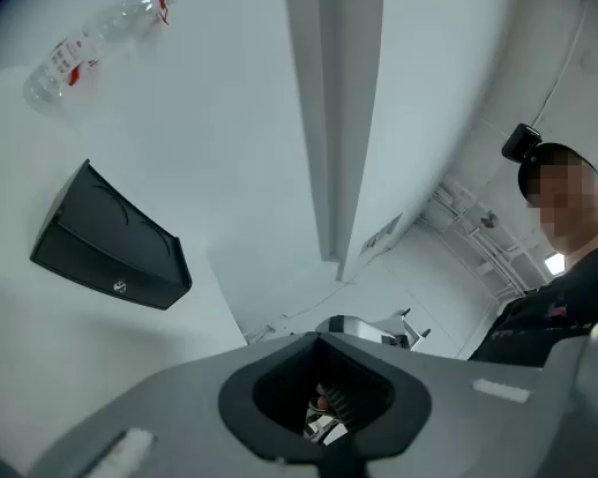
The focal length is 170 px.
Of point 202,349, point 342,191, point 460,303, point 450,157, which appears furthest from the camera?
point 460,303

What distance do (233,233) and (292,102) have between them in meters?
0.54

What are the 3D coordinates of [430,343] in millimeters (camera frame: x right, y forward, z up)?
(1494, 1483, -1195)

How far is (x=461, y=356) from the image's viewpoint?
1313 mm

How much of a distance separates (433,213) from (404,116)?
177.0cm

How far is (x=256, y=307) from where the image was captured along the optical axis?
4.723 feet

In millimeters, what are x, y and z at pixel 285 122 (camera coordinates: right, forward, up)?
(-46, 501, 367)

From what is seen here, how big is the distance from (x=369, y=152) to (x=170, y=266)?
0.67 meters

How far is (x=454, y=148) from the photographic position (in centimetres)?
106.4

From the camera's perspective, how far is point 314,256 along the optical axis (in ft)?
4.50

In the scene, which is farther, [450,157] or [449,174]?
[449,174]

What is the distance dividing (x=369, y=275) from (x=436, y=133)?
64.89 inches

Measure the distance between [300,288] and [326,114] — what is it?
149.2 cm

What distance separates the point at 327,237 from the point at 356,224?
0.32 metres

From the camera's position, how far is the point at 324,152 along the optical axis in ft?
2.22

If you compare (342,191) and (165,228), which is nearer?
(165,228)

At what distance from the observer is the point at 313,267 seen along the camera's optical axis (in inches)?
59.09

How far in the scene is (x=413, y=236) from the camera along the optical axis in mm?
2087

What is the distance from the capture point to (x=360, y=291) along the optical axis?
6.314 ft

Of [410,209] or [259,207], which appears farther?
[410,209]

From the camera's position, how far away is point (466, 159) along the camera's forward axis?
1152mm

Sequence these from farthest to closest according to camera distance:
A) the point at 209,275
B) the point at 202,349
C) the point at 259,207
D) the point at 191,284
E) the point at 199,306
the point at 259,207 → the point at 209,275 → the point at 199,306 → the point at 202,349 → the point at 191,284

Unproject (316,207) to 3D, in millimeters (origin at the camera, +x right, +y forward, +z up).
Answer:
(95, 927, 172)
